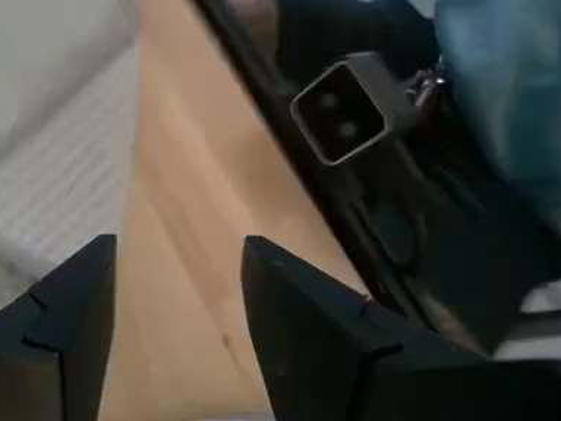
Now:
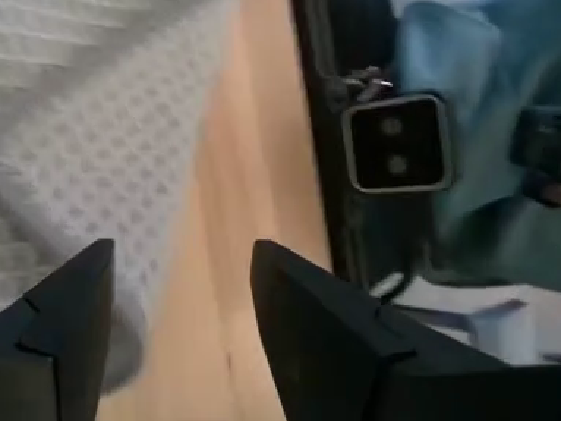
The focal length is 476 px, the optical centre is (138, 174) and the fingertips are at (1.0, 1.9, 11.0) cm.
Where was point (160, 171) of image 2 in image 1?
[97, 190]
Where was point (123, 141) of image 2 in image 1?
[60, 178]
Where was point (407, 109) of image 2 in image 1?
[338, 85]
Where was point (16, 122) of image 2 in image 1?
out of view
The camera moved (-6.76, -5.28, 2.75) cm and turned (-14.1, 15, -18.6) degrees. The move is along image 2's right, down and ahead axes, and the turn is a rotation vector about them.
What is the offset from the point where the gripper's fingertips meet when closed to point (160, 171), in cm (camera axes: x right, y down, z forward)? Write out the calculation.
Match in image 1: (97, 190)
Lens distortion: small
Corrected for the turn = (97, 190) rotated by (14.1, -15, 18.6) degrees = (-19, 33)
Shift in x = -19 - 160 = -179 px
Pixels from centre = -19 - 138 = -157 px
Depth = (focal length * move right - pixels from centre * move ahead) / shift = (476 * (-6.76) - (-157) * 2.75) / (-179) = (-3217.76 - (-431.75)) / (-179) = -2786.01 / (-179) = 15.6 cm
Right of the camera = (x - centre x) * depth / focal length = (160 - 138) * 15.6 / 476 = 0.7 cm
Down from the camera = (y - centre y) * depth / focal length = (171 - 174) * 15.6 / 476 = -0.1 cm
Offset = (right, down, depth) - fingertips = (0.7, -0.1, 15.6) - (1.0, 1.9, 11.0) = (-0.3, -2.0, 4.6) cm
Between the fingers? no
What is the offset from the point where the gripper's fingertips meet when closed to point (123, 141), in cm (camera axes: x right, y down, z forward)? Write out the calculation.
Match in image 1: (60, 178)
Lens distortion: small
Corrected for the turn = (60, 178) rotated by (14.1, -15, 18.6) degrees = (-57, 5)
Shift in x = -57 - 123 = -180 px
Pixels from centre = -57 - 138 = -195 px
Depth = (focal length * move right - pixels from centre * move ahead) / shift = (476 * (-6.76) - (-195) * 2.75) / (-180) = (-3217.76 - (-536.25)) / (-180) = -2681.51 / (-180) = 14.9 cm
Right of the camera = (x - centre x) * depth / focal length = (123 - 138) * 14.9 / 476 = -0.5 cm
Down from the camera = (y - centre y) * depth / focal length = (141 - 174) * 14.9 / 476 = -1.0 cm
Offset = (right, down, depth) - fingertips = (-0.5, -1.0, 14.9) - (1.0, 1.9, 11.0) = (-1.5, -2.9, 3.9) cm
Between the fingers? no
